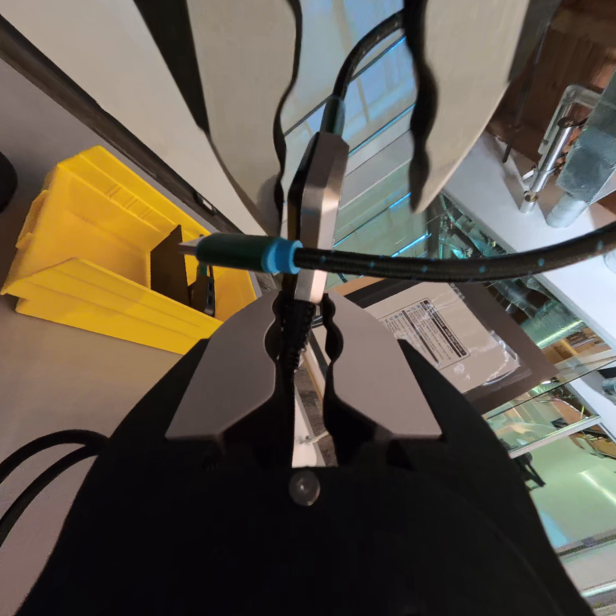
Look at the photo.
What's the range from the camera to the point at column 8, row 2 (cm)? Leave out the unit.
155.3

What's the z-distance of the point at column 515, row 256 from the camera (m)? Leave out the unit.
0.068

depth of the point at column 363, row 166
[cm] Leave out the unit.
342.4

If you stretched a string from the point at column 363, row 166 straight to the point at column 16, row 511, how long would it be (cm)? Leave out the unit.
393.8

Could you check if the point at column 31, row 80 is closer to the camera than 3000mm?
yes

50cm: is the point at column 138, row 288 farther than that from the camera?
no

